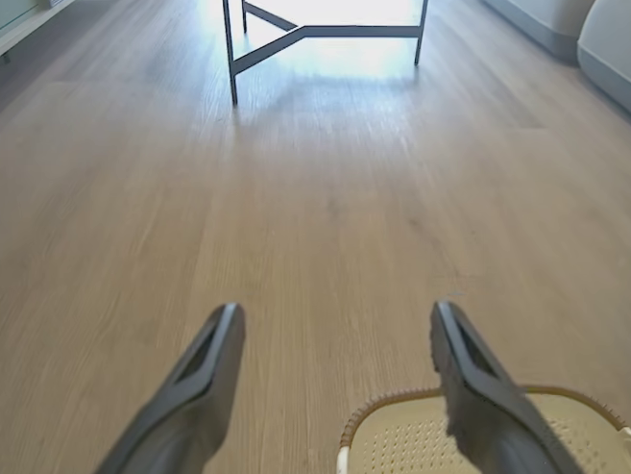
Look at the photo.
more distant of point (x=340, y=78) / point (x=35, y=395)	Point (x=340, y=78).
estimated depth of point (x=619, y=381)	65.9 centimetres.
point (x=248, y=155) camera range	117.7 centimetres.
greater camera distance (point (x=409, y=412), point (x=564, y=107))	Point (x=564, y=107).
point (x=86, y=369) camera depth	70.8 centimetres.
